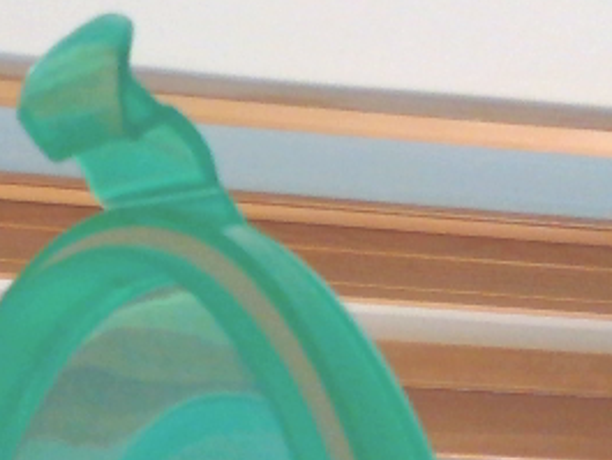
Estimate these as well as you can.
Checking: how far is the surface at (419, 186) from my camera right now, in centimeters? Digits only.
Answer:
166
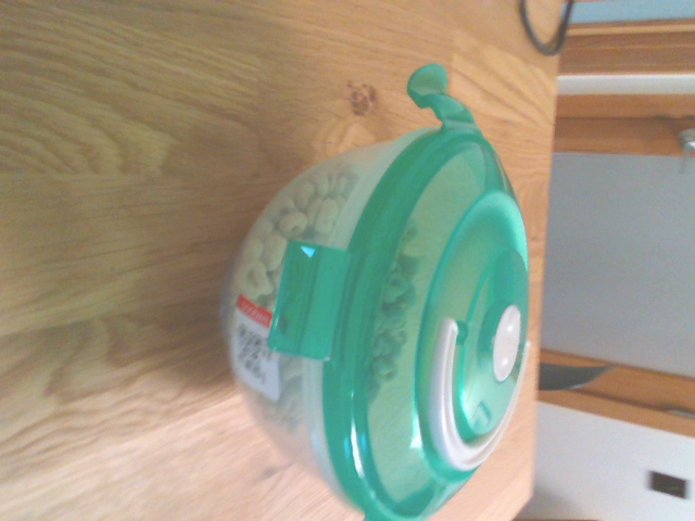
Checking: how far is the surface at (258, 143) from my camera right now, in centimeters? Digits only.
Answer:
31
